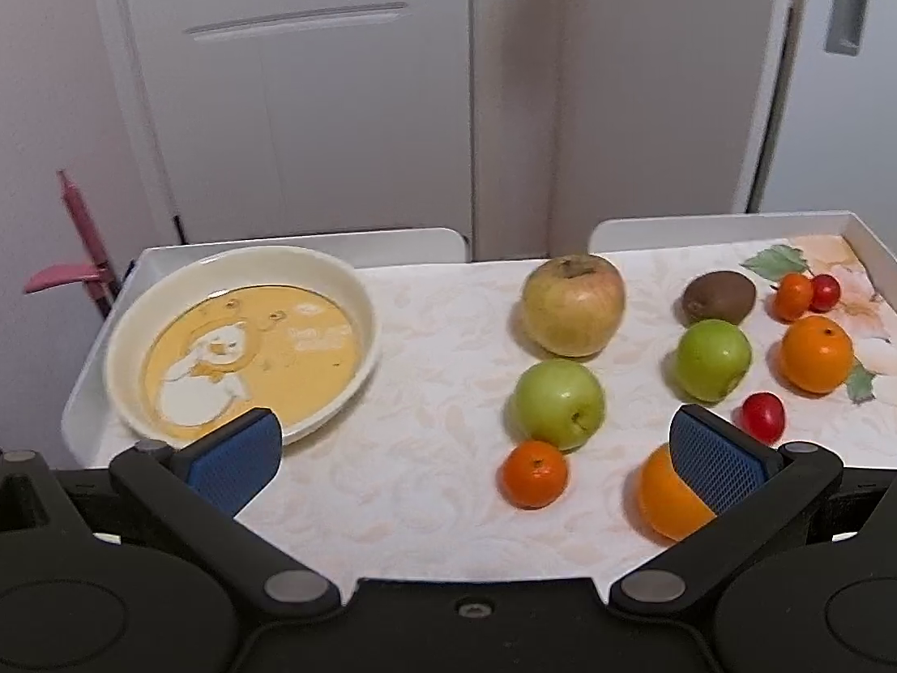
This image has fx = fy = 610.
Seen from the camera, does reaching the green apple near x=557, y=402 from its right put the hand between the small orange near x=814, y=348 and the green apple? yes
Suppose a pointer is wrongly resting on the small orange near x=814, y=348 instead of the green apple. To fix it, should it slide left or right in the picture? left
